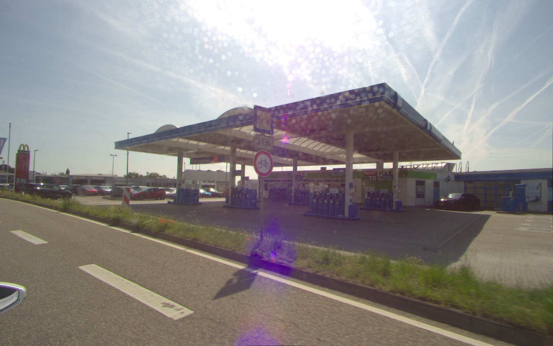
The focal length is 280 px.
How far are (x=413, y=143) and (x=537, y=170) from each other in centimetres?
1529

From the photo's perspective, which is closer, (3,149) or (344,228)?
(344,228)

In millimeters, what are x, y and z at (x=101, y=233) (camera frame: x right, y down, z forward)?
(-5062, 1543, 8162)

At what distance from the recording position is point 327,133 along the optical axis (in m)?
17.8

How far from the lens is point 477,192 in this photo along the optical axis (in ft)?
101

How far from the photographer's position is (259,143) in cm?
2180

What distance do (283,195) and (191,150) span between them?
1539 centimetres

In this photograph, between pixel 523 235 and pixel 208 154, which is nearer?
pixel 523 235

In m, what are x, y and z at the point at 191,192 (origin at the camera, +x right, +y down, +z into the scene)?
(-8.16, 1.30, 27.10)

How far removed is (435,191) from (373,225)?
2084 centimetres

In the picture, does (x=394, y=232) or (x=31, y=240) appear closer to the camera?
(x=31, y=240)

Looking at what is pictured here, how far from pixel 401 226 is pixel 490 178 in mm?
22302

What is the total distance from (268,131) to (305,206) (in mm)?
20794

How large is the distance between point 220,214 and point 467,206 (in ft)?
80.8

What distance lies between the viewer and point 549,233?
12.7 m

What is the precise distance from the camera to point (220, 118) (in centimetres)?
1766

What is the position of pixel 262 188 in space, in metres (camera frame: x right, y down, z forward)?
(-2.17, 1.44, 42.52)

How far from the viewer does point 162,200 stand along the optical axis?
3141 cm

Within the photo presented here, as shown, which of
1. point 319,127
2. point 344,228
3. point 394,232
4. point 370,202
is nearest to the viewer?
point 394,232

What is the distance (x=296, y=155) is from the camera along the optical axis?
93.6 feet

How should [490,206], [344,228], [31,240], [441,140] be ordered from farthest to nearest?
[490,206]
[441,140]
[344,228]
[31,240]

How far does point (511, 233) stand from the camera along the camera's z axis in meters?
12.8

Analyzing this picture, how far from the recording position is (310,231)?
11.6m
